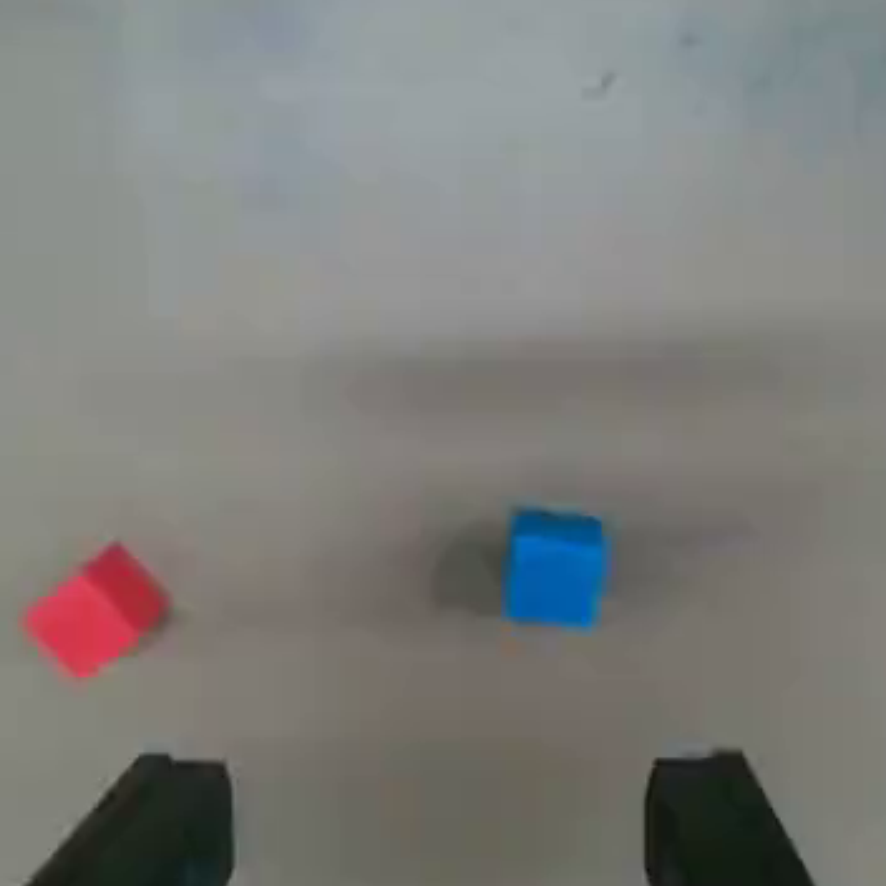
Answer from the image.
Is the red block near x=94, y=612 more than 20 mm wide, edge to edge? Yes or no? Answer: Yes
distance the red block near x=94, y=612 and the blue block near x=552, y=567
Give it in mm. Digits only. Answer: 178
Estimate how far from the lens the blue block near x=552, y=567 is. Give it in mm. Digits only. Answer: 374
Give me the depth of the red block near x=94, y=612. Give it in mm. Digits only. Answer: 375
